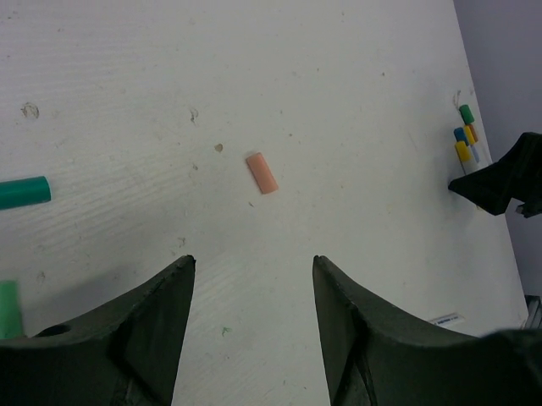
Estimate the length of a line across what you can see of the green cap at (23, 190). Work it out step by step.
Physical span ≈ 1.2 cm
Edge pixels: (21, 180), (26, 205)
Span in the image = √((26 − 21)² + (205 − 180)²) = 25 px
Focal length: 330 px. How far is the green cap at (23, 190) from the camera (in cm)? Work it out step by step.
Distance from the camera = focal length × physical span / span in the image = 330 × 1.2 / 25 = 15.8 cm
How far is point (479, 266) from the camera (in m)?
0.51
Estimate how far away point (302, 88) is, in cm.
29.1
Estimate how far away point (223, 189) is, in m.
0.23
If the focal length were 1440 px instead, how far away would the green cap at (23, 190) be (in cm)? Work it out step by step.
Distance from the camera = focal length × physical span / span in the image = 1440 × 1.2 / 25 = 69.1 cm
